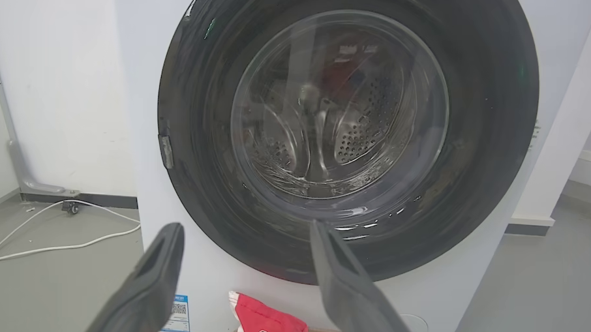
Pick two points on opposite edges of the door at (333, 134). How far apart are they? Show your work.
True size: about 48.8 cm
Edges: (158, 134), (531, 134)
Apparent size = 531 - 158 = 373 px
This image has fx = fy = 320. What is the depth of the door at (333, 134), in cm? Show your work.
Depth = focal length * true size / apparent size = 320 * 48.8 / 373 = 41.9 cm
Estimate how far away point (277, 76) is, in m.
0.46
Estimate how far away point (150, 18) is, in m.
0.40
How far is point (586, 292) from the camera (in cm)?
89.1
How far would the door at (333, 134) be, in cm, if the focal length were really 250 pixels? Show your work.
Depth = focal length * true size / apparent size = 250 * 48.8 / 373 = 32.7 cm
